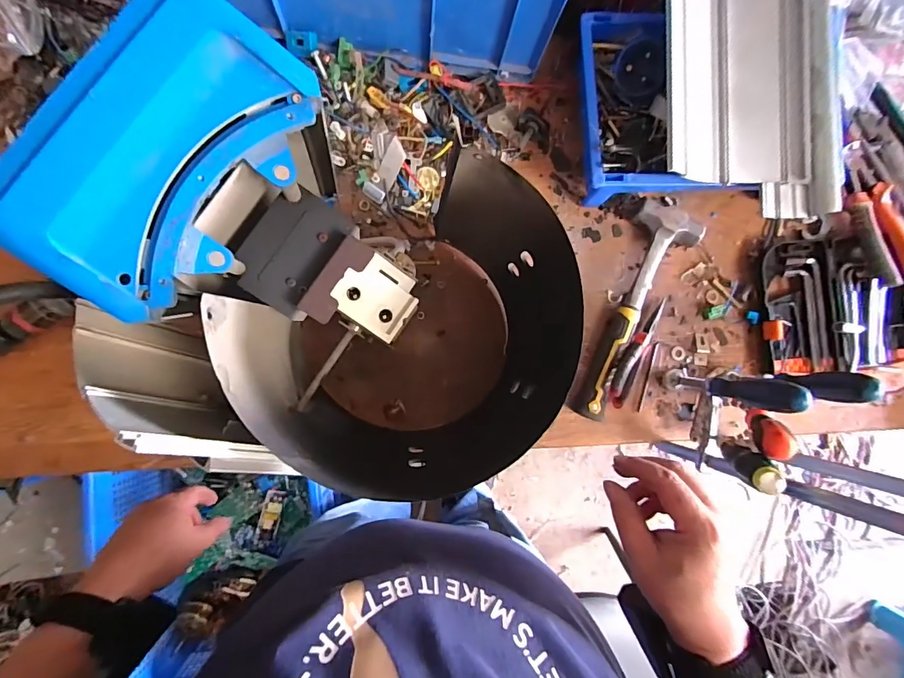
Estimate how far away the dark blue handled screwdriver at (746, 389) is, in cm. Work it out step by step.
Edge pixels: (661, 380), (812, 400)
True size across the line of sight ≈ 17.4 cm
Size in the image = √((812 − 661)² + (400 − 380)²) = 152 px
Focal length ≈ 440 px
Depth = focal length × true size ÷ size in the image = 440 × 17.4 ÷ 152 = 50.4 cm
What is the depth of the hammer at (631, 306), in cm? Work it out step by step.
Edge pixels: (683, 210), (572, 407)
True size across the line of sight ≈ 29.6 cm
Size in the image = √((683 − 572)² + (407 − 210)²) = 226 px
Depth = focal length × true size ÷ size in the image = 440 × 29.6 ÷ 226 = 57.6 cm
